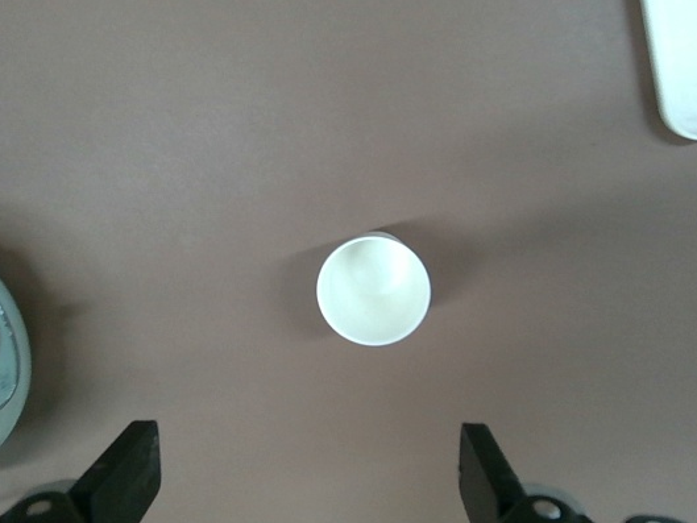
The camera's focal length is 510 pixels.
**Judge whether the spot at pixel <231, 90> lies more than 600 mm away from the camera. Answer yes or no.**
No

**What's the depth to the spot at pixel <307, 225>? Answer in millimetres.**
424 mm or so.

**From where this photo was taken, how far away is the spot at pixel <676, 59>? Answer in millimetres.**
Roughly 383 mm.

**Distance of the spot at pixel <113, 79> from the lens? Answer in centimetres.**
The camera is 40.3 cm from the spot at pixel <113, 79>.

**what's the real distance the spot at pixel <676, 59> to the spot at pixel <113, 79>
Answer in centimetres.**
Roughly 43.5 cm in a straight line.

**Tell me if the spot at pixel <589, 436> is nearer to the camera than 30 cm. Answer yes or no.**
No

